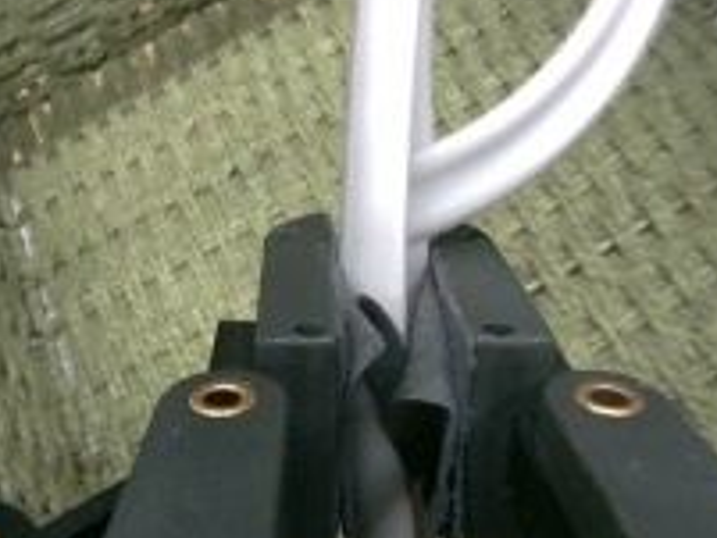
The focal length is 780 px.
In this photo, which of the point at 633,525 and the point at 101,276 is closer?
the point at 633,525

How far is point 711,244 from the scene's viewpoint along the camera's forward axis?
233 millimetres

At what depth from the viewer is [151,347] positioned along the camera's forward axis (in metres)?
0.252

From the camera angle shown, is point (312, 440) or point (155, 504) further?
point (312, 440)

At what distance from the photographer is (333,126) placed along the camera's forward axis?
283 mm

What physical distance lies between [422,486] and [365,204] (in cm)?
3.7

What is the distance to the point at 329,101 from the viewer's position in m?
0.288

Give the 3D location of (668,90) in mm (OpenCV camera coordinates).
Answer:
(101, -58, 261)

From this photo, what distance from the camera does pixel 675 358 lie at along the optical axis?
21.9 centimetres

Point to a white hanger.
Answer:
[394,154]

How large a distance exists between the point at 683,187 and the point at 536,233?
0.046m

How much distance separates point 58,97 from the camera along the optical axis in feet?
1.032

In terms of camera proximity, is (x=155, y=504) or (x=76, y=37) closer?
(x=155, y=504)

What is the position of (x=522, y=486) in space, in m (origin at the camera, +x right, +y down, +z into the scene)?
(0.018, 0.024, 0.085)

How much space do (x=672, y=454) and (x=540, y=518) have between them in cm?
1.7

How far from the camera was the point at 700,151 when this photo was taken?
248 mm

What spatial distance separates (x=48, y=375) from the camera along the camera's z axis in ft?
0.829

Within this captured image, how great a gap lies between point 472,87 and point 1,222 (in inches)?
7.07
